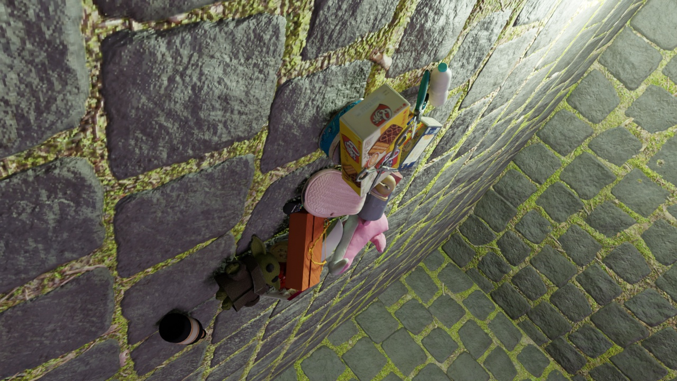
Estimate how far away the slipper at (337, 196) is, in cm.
107.9
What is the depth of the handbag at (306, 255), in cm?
111.0
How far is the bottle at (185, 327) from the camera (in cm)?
107.8
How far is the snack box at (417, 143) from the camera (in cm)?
123.4
